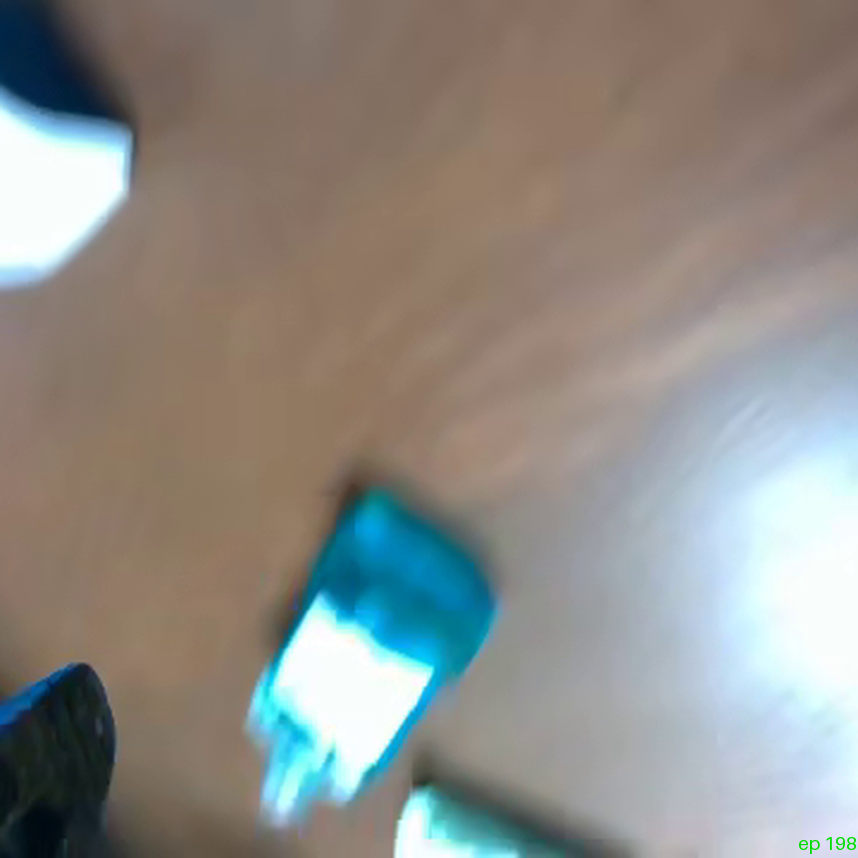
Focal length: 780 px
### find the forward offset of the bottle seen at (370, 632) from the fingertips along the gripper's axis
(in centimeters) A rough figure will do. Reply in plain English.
Close to 17cm.

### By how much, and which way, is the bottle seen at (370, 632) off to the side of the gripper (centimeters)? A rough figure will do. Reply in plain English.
Roughly 5cm to the left for the bottle seen at (370, 632).

